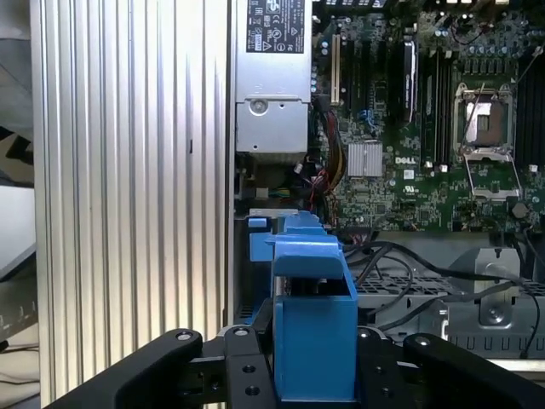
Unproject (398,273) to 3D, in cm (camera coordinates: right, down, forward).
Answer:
(17.3, 8.7, 45.8)

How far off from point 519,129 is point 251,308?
1.357 ft

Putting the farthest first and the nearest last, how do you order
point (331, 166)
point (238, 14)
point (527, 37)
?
point (527, 37) > point (331, 166) > point (238, 14)

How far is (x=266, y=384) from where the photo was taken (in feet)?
0.271

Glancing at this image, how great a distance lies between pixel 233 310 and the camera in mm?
309

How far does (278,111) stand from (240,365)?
9.44 inches

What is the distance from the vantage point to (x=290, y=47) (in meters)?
0.294

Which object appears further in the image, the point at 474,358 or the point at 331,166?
the point at 331,166

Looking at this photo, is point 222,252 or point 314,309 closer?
point 314,309

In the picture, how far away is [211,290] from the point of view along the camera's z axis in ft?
1.523

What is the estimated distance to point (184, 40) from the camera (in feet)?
1.469

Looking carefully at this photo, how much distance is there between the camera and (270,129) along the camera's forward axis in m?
0.295

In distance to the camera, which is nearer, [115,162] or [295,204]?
[295,204]

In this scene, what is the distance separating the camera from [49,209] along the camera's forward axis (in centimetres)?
45.8

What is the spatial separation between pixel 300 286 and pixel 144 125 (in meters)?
0.418

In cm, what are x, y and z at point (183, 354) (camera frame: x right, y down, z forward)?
(-2.6, 4.3, 9.9)

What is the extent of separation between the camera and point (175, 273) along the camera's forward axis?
0.462 meters

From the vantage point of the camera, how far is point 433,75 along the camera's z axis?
1.381 feet

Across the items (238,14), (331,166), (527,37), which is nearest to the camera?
(238,14)

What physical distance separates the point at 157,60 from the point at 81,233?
25.6 cm

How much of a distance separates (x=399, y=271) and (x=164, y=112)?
38.4cm

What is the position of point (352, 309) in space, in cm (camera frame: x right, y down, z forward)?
(2.3, 2.9, 9.9)

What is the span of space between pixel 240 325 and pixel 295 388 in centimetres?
2.8
